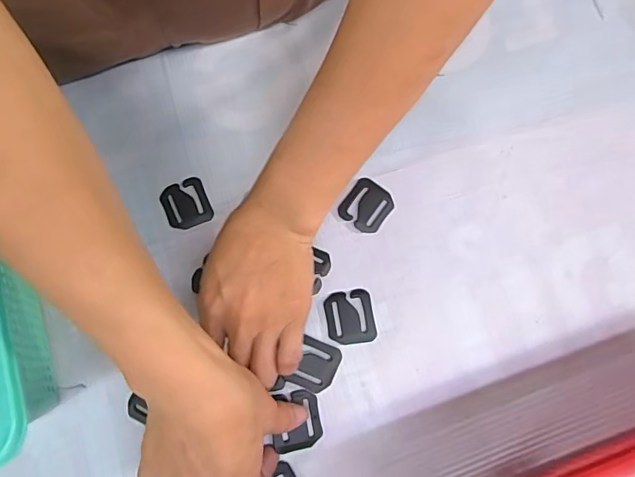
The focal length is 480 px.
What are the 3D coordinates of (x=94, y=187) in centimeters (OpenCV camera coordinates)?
(-10.6, -2.4, 22.7)

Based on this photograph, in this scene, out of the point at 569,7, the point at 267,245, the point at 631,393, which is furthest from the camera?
the point at 569,7

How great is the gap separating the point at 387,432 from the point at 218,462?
134 mm

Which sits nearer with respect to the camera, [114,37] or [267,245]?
[267,245]

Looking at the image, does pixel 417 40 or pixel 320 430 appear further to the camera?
pixel 320 430

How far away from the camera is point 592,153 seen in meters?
0.39

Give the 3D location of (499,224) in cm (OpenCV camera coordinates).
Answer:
(14.1, -1.1, 37.3)

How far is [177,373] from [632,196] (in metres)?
0.36

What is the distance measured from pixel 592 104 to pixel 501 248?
14.8 cm

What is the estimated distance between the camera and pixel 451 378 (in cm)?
34.1

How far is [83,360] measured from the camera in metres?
0.35

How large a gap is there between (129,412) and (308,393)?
128 mm

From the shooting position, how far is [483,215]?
0.37 metres

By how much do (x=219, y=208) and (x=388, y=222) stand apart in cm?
13.3

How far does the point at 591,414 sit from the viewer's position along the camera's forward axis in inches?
12.84

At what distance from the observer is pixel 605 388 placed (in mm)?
328

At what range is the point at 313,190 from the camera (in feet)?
0.93

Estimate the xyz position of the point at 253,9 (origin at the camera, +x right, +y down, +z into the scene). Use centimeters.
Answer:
(-4.6, -16.5, 34.6)

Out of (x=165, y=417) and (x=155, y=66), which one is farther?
(x=155, y=66)

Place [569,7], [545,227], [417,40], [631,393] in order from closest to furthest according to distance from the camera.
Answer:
1. [417,40]
2. [631,393]
3. [545,227]
4. [569,7]

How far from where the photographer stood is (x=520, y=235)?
1.217 feet

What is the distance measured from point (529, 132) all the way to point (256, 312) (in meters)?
0.27

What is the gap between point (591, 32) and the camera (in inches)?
16.22
